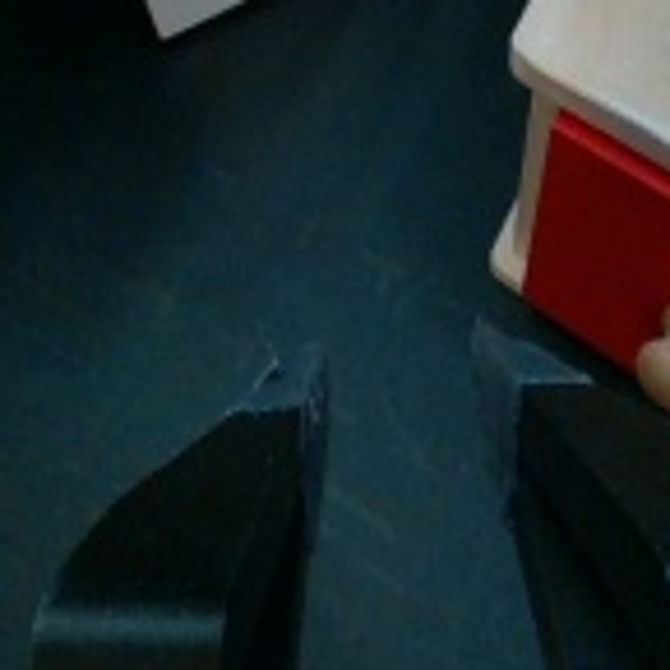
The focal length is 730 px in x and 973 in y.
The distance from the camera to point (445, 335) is 288 mm.
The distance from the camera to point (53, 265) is 329 mm.
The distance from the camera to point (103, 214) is 333 mm.
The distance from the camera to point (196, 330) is 306 mm.
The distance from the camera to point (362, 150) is 322 mm.
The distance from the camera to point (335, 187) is 318 mm.
